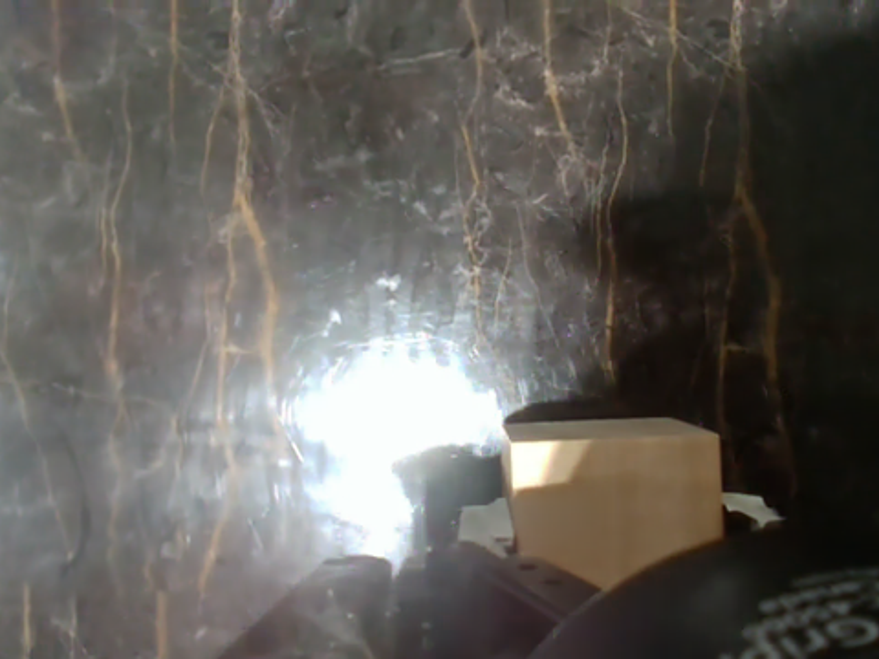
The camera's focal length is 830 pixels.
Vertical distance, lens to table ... 9.6 inches
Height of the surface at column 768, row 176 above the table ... 0.0 inches
